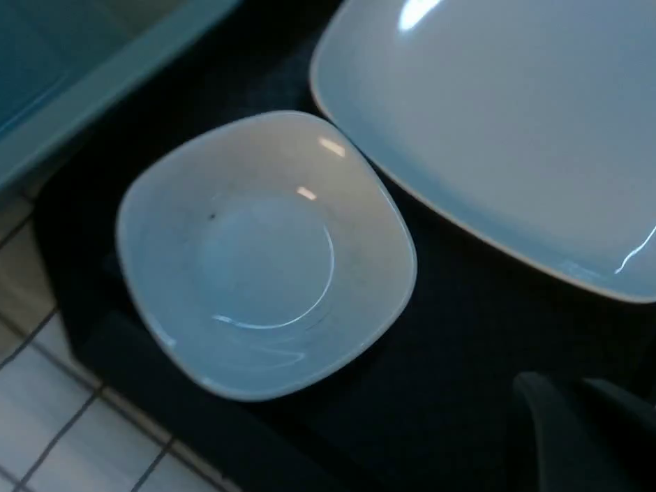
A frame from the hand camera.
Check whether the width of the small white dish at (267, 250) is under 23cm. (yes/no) yes
